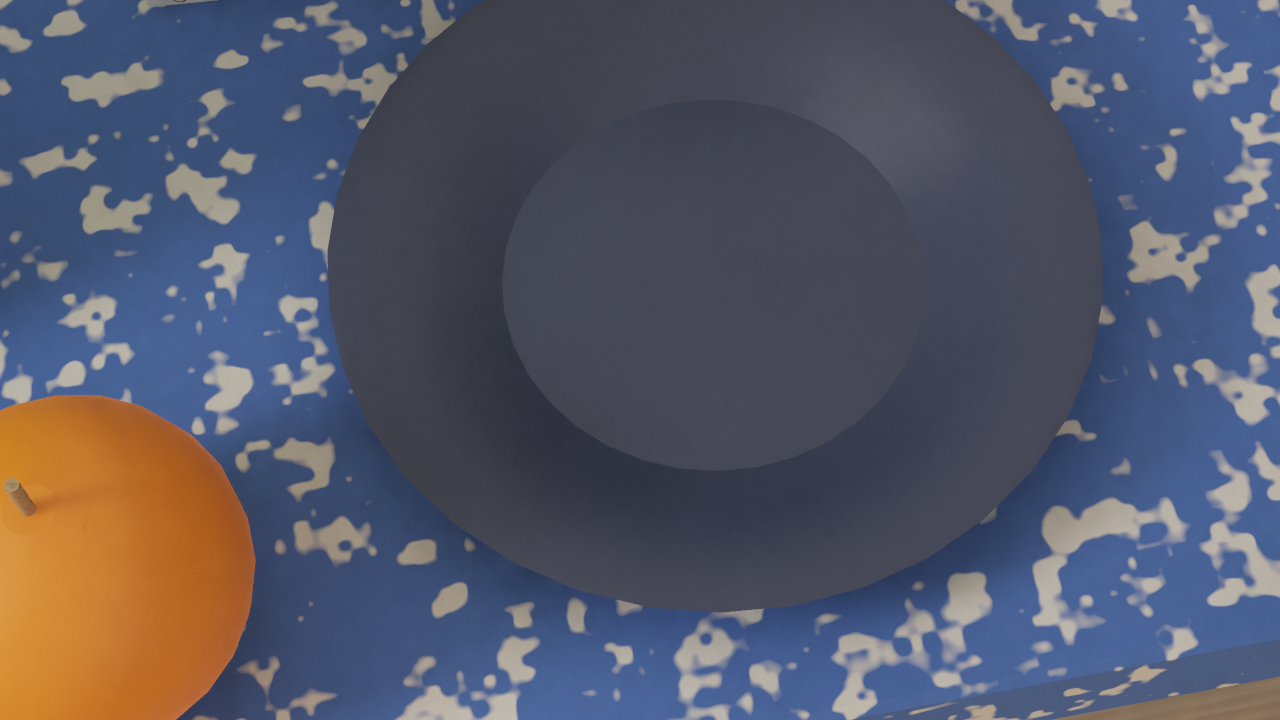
Prompt: How far into the scene is the plate located at <715, 288>, counting from the camera?
(1) 17.0in (2) 8.1in
Response: 1

Prompt: How far into the scene is pixel <850, 296>, counting from the camera?
(1) 16.9in (2) 9.0in (3) 4.8in
Response: 1

Prompt: How far into the scene is pixel <514, 240>, counting from the camera?
(1) 5.5in (2) 30.6in (3) 17.2in (4) 9.7in
Response: 3

Prompt: How far into the scene is pixel <699, 447>, counting from the camera?
(1) 16.4in (2) 11.5in (3) 23.3in (4) 33.0in
Response: 1

Prompt: How far into the scene is pixel <715, 23>, counting from the camera?
(1) 10.9in (2) 6.6in (3) 4.1in (4) 17.8in
Response: 4

Prompt: How far into the scene is pixel <427, 243>, counting from the camera?
(1) 23.8in (2) 16.9in
Response: 2

Prompt: How much distance separates the camera from pixel <7, 269>?
(1) 8.4in (2) 17.4in
Response: 2

